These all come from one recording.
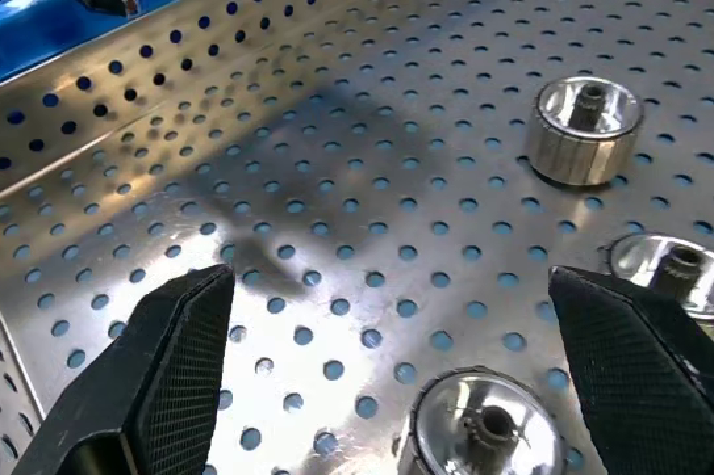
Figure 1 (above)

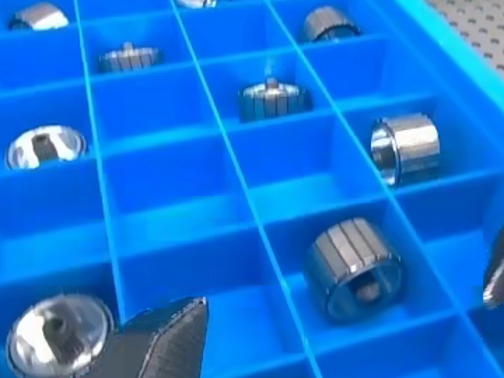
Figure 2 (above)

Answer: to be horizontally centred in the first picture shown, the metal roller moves left.
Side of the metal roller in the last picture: right.
